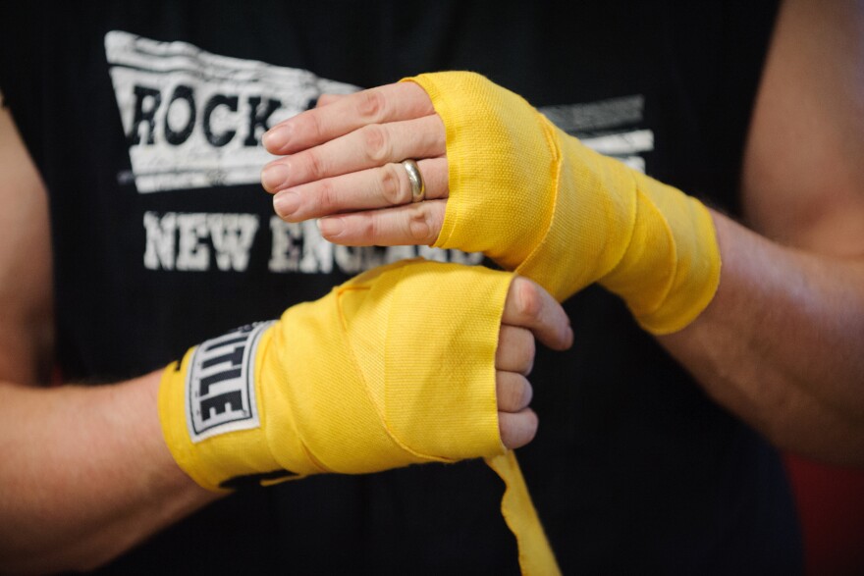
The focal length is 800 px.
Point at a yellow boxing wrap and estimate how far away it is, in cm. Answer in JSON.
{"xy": [567, 207], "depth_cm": 37.4}
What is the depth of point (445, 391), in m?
0.37
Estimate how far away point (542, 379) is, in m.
0.48
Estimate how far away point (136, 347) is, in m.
0.50
